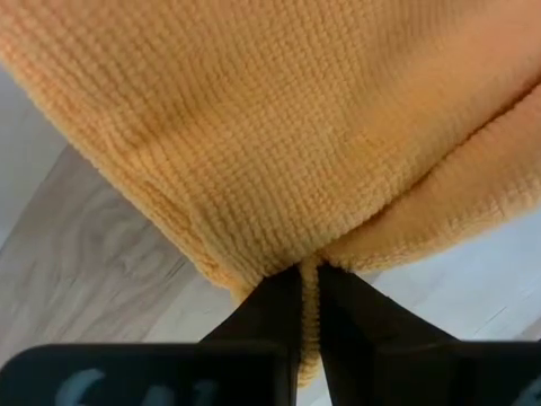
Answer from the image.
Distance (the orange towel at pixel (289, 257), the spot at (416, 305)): 6.9 cm
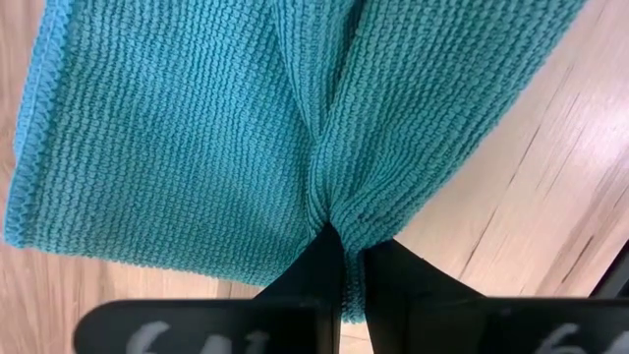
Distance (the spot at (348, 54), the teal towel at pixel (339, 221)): 4.6 cm
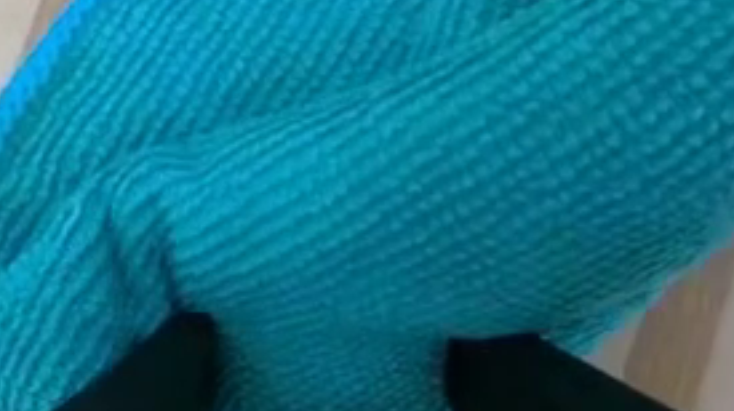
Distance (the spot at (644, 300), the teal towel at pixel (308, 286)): 3.6 cm
